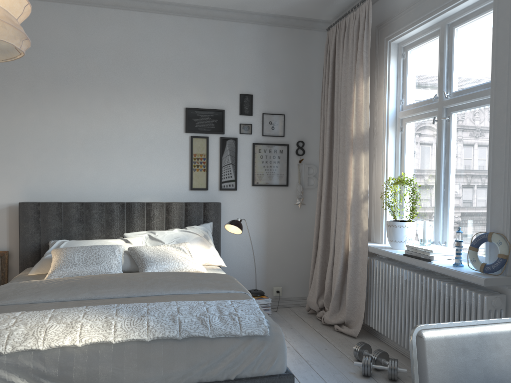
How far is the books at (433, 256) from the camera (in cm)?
291.2
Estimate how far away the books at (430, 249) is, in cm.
289.6
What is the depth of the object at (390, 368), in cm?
282.8
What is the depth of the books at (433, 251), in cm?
290.1
